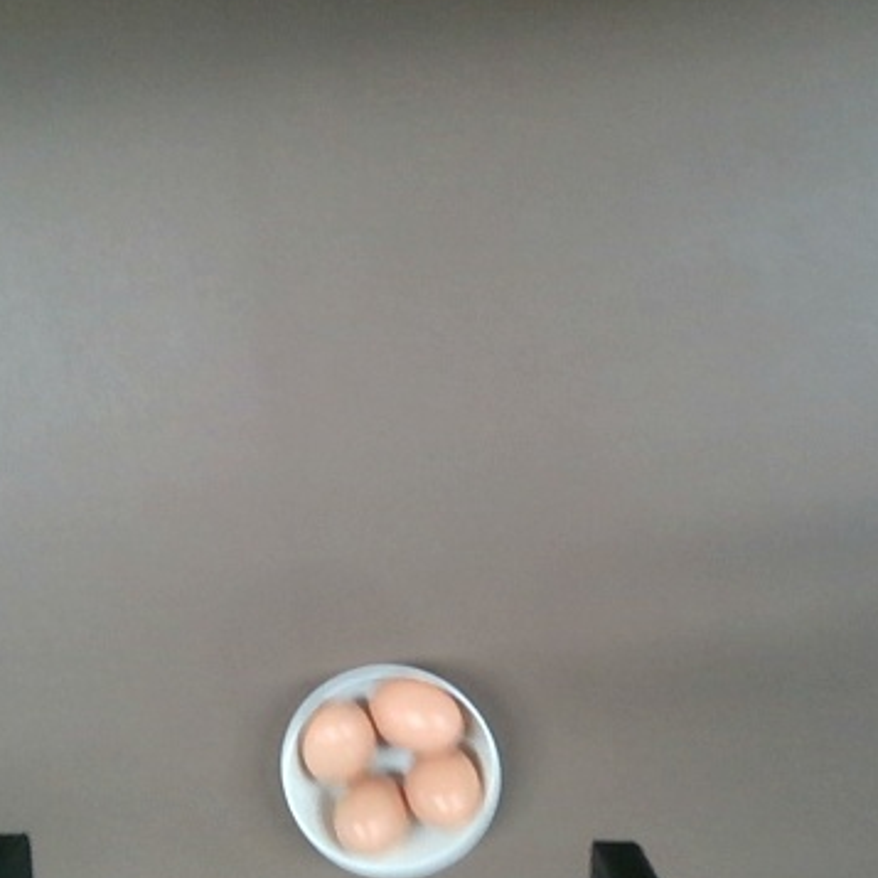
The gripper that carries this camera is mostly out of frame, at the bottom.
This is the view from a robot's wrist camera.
Does the white bowl @ column 429, row 849 appear on the left or right relative to the tool tip? Tell me briefly.
Right, as far as I can tell.
In a straight line, how far is the smooth orange-brown egg @ column 443, row 793 from the fingertips? Measure in mm. Tell me briefly.
368 mm in a straight line.
Would the hand remain short of the white bowl @ column 429, row 849 following a 700 mm forward move along its axis?
No
